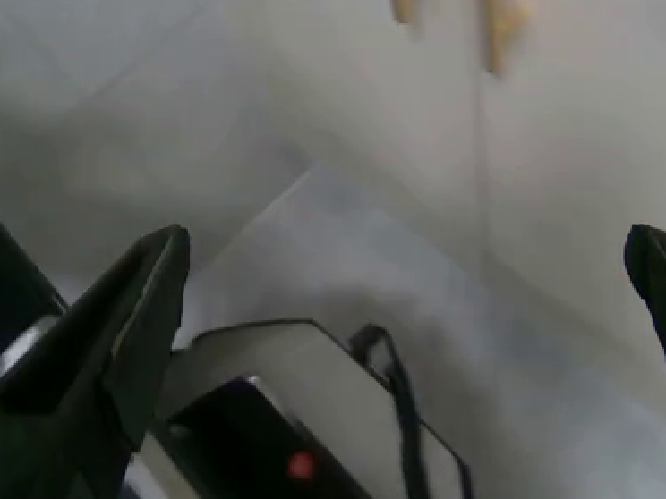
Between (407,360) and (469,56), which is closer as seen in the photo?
(469,56)

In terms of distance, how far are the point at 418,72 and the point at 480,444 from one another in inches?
20.76

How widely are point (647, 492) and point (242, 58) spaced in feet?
2.544

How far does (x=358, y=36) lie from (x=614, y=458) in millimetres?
601

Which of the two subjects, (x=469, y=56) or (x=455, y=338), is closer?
(x=469, y=56)

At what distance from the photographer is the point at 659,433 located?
28.40 inches

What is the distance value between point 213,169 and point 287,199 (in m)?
0.183

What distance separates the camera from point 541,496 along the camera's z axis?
2.411 ft

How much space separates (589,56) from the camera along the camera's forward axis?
1.056 feet

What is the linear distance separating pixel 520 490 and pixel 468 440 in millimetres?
91

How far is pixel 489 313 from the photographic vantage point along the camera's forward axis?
0.868 metres

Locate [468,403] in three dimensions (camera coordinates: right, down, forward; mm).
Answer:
(191, 218, 818)

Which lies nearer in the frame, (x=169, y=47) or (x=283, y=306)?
(x=169, y=47)

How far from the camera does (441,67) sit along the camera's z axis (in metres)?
0.450

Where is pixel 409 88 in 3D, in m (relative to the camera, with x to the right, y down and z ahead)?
(0.068, -0.142, 0.519)

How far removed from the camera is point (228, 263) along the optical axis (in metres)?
1.055

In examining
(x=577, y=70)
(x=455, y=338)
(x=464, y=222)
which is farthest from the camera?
(x=455, y=338)

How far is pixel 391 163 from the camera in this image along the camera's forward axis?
27.27 inches

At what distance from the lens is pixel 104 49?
68.2cm

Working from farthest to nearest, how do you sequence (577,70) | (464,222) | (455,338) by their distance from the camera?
(455,338) > (464,222) > (577,70)

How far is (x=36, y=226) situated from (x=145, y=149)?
0.564 feet

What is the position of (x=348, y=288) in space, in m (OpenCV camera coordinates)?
(0.026, 0.065, 0.959)

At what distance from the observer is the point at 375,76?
561mm
